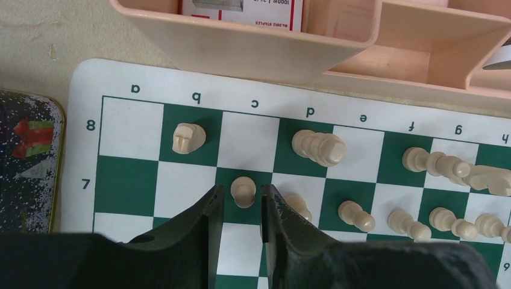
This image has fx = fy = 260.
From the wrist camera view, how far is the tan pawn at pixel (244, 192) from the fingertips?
1.3 cm.
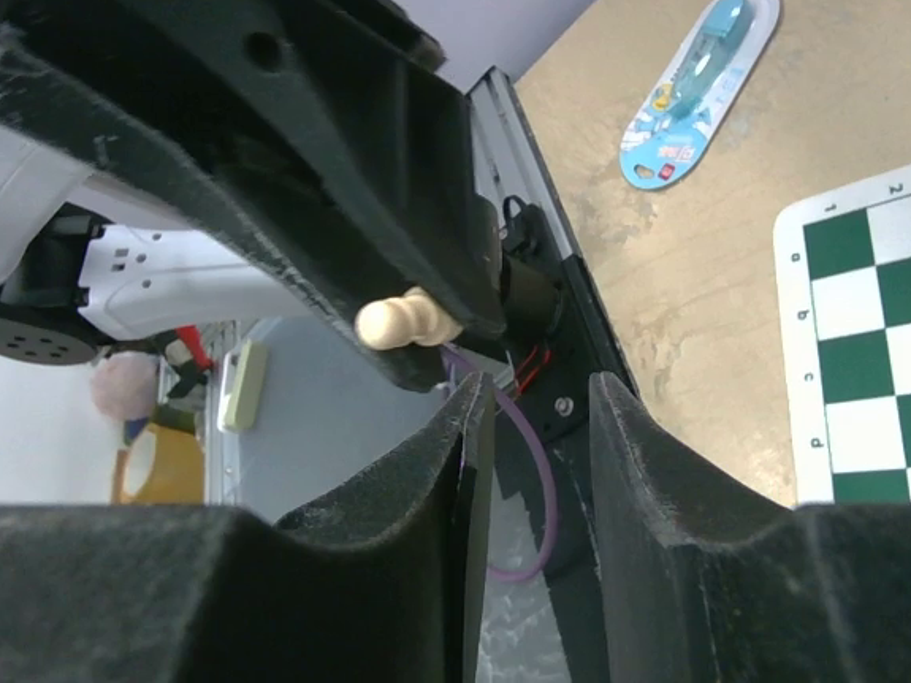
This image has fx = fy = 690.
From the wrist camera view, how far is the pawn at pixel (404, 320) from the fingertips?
3.5 cm.
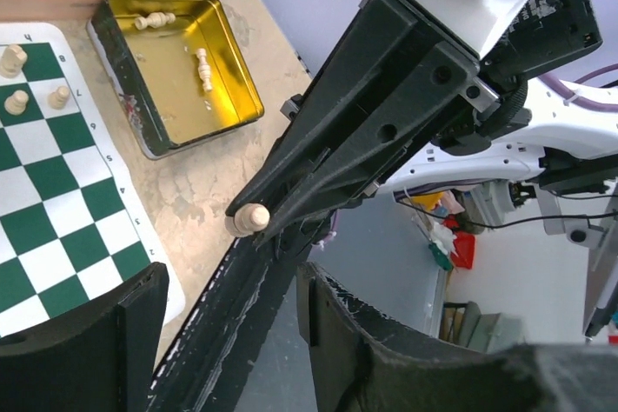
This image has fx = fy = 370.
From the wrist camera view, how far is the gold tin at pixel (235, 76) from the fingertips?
42.3 cm.
